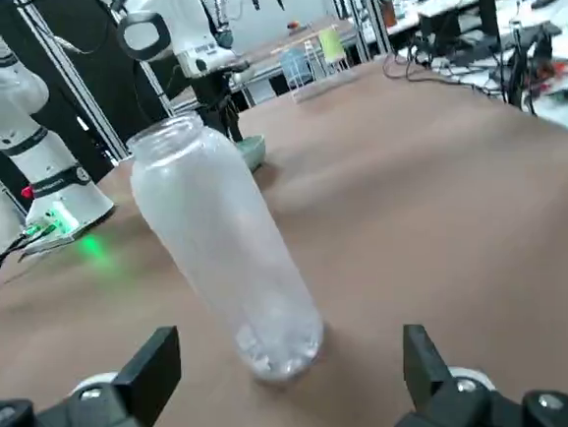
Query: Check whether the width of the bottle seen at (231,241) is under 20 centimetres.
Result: yes
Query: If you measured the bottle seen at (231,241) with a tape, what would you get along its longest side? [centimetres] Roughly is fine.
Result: around 24 centimetres
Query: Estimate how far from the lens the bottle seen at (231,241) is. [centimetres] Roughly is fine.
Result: around 28 centimetres
